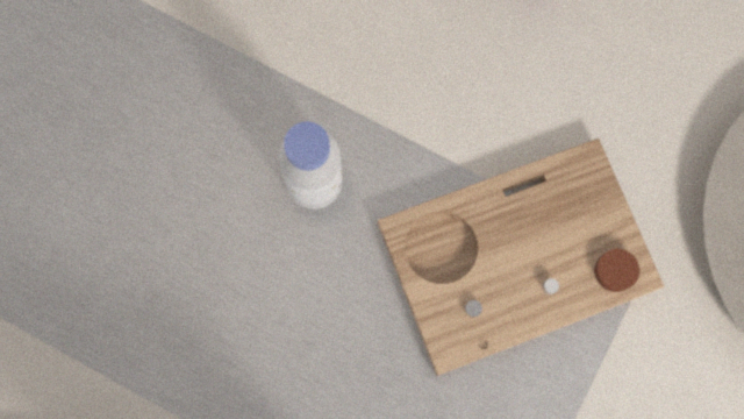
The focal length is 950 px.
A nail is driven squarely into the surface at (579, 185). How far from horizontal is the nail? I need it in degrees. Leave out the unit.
90

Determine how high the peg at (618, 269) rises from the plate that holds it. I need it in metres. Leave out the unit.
0.011

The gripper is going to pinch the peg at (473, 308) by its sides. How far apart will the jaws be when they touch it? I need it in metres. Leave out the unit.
0.012

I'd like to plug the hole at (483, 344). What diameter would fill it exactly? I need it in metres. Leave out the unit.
0.007

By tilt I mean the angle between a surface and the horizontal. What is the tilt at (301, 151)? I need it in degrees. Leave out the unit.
0

